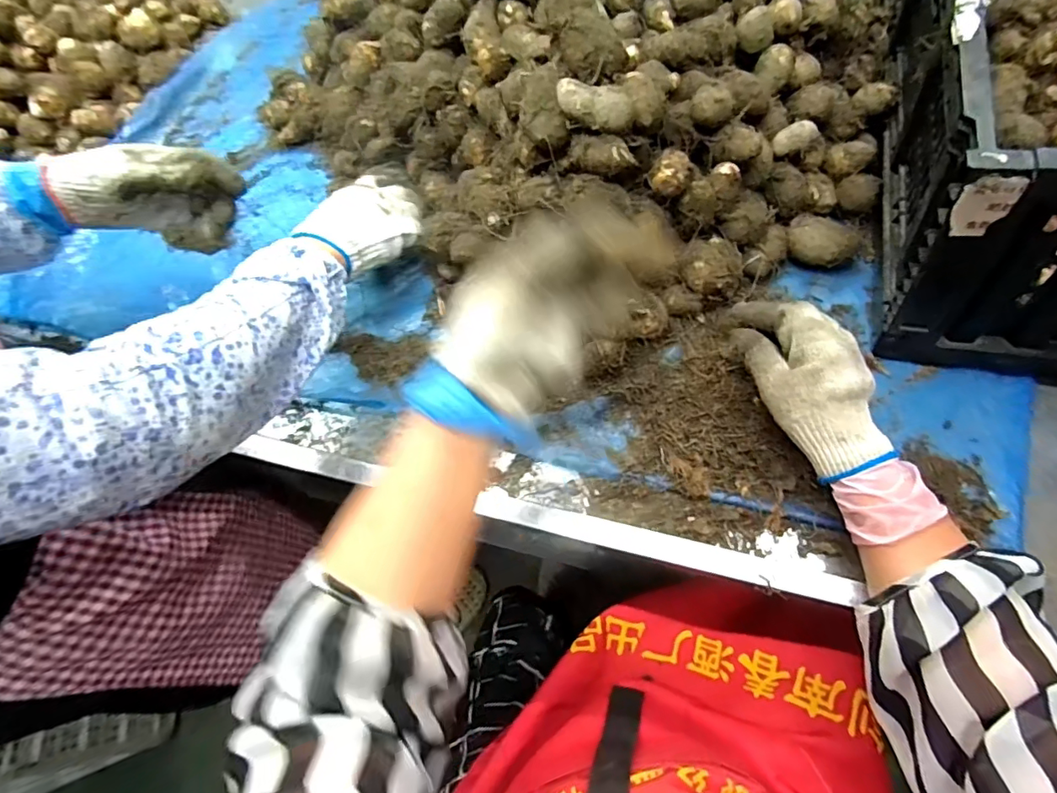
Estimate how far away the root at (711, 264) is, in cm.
49.9
